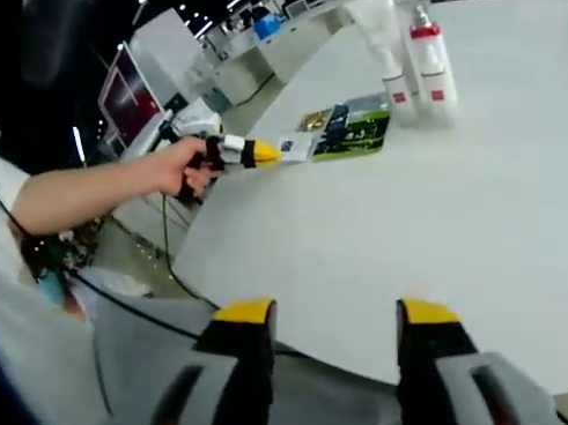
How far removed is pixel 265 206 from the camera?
14.81 inches

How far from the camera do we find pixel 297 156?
398mm

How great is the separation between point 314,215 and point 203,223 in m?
0.27

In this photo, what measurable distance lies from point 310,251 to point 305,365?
12.9 centimetres

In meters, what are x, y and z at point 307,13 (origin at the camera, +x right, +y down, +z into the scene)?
(0.172, -2.845, 2.611)

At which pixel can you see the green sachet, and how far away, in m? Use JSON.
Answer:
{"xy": [361, 134], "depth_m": 0.330}

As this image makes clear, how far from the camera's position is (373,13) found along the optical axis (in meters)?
0.20

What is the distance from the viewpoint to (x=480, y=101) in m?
0.23

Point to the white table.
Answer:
[548,213]

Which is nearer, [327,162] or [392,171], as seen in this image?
[392,171]

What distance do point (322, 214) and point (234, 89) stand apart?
12.866 feet

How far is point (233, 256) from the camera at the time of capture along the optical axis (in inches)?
14.03

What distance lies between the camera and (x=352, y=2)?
0.652ft

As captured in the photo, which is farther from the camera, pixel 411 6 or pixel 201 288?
pixel 201 288

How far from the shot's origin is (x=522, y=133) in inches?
6.55

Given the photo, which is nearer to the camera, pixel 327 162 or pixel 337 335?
pixel 337 335

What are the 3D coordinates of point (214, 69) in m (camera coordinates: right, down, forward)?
(-1.252, -2.274, 3.380)

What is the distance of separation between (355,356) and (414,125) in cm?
29.2

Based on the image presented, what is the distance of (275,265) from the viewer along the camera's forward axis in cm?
29.7
